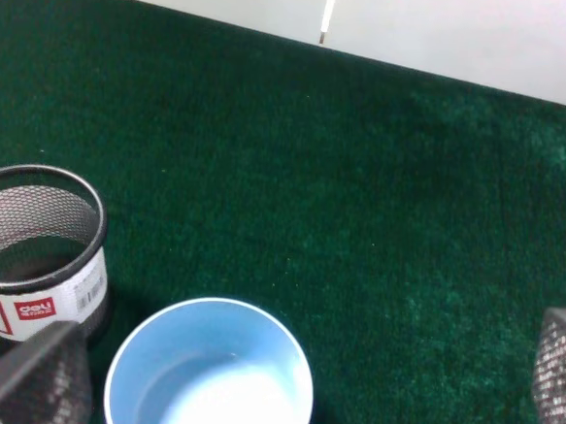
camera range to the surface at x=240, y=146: 54.4 centimeters.
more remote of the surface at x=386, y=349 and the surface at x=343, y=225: The surface at x=343, y=225.
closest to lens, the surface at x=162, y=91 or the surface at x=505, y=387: The surface at x=505, y=387.
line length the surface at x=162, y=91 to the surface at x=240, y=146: 10.0 centimeters.
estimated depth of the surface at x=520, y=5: 61.4 centimeters.
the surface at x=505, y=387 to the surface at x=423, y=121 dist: 28.7 centimeters.
